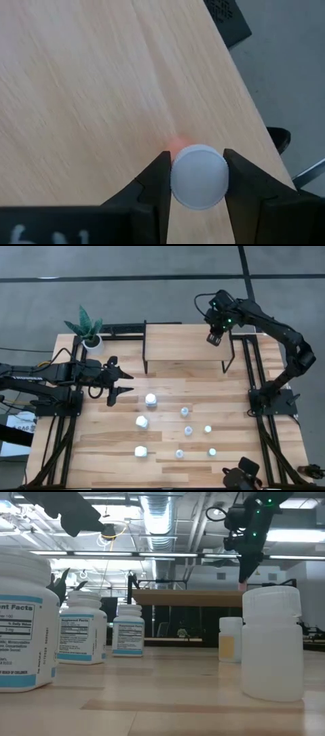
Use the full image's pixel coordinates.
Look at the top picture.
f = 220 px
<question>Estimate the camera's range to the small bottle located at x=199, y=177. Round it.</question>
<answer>9 cm.</answer>
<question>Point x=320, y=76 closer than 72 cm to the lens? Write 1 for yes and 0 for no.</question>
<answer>0</answer>
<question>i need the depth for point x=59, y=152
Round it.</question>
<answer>15 cm.</answer>
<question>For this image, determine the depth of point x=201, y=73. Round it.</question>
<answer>16 cm.</answer>
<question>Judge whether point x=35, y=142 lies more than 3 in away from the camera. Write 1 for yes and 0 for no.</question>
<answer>1</answer>
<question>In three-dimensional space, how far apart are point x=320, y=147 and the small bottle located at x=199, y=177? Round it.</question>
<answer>131 cm.</answer>
